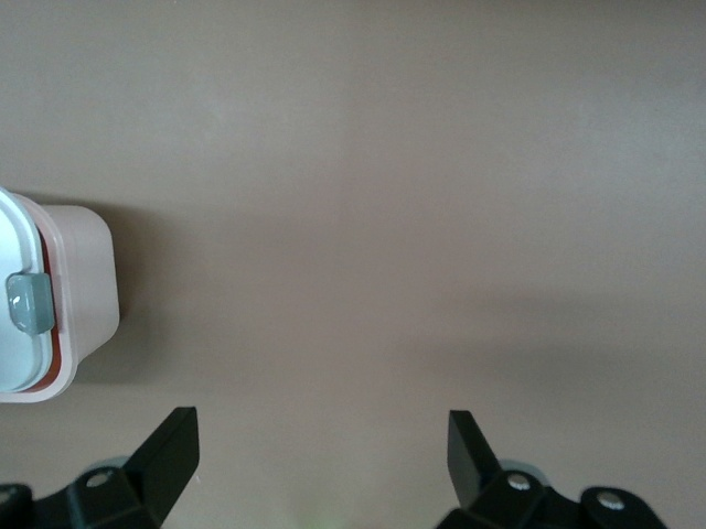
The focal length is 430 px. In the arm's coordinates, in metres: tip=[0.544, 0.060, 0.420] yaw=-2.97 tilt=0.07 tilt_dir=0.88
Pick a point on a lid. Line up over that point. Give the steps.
Lid: at (25, 285)
Spot straight below the gripper: (361, 259)
Offset right in the image ≈ -0.334 m
Offset up in the image ≈ 0.000 m
Image right, in the arm's axes = (cos(yaw), sin(yaw)) = (cos(-2.97), sin(-2.97)) = (-0.985, -0.171)
Image up, in the arm's axes = (-sin(yaw), cos(yaw)) = (0.171, -0.985)
Move = offset right · image right + offset up · image up = -0.334 · (-0.985, -0.171) + 0.000 · (0.171, -0.985) = (0.329, 0.057) m
New position = tip + move = (0.544, 0.060) + (0.329, 0.057) = (0.873, 0.117) m
Length of the move = √(0.329² + 0.057²) = 0.334 m
Lined up already (within 0.02 m)? 0.334 ≥ 0.02, so no
